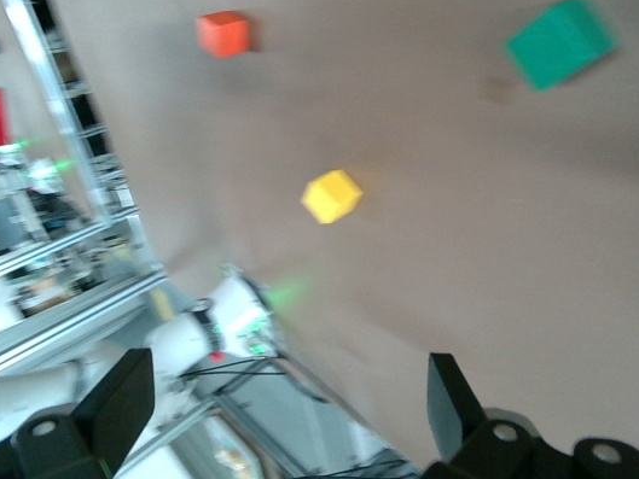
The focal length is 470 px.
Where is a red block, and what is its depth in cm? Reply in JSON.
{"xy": [224, 31], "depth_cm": 69.0}
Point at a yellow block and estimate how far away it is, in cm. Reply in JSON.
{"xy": [331, 196], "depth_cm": 65.7}
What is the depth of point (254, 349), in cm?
111.3
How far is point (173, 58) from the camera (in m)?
0.933
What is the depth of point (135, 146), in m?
1.346
